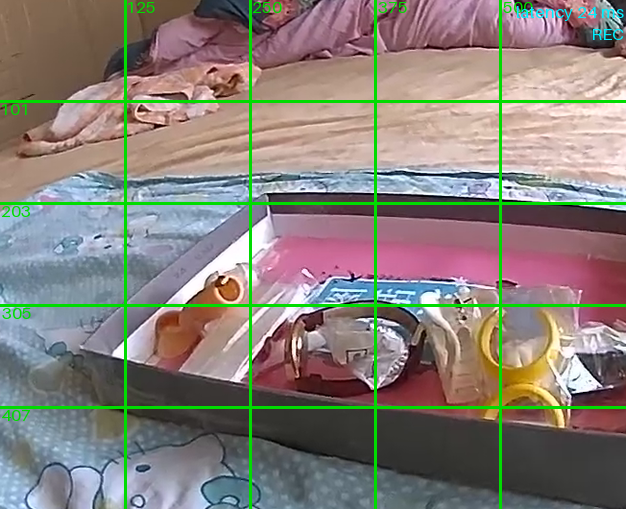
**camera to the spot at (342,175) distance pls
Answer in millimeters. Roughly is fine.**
603 mm.

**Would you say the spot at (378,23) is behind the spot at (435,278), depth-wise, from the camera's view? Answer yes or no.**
Yes.

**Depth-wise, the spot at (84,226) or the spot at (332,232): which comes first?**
The spot at (332,232).

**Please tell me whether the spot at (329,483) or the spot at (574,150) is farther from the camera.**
The spot at (574,150).

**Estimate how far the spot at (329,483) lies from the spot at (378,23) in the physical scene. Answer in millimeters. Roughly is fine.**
1510 mm.

